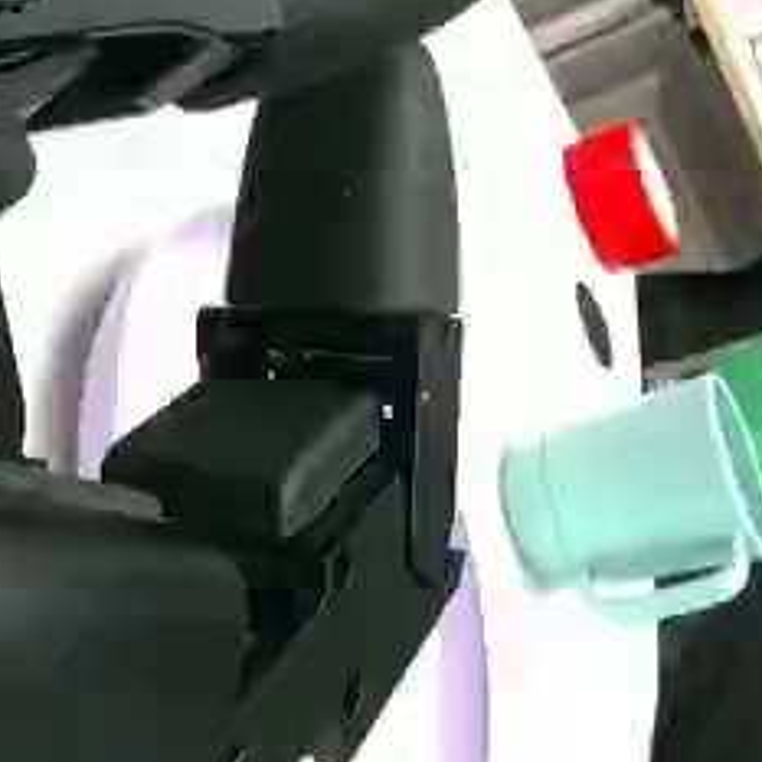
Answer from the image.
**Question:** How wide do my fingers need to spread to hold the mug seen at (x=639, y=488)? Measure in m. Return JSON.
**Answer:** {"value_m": 0.111}

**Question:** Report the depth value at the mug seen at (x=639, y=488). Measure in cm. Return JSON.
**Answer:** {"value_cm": 52.2}

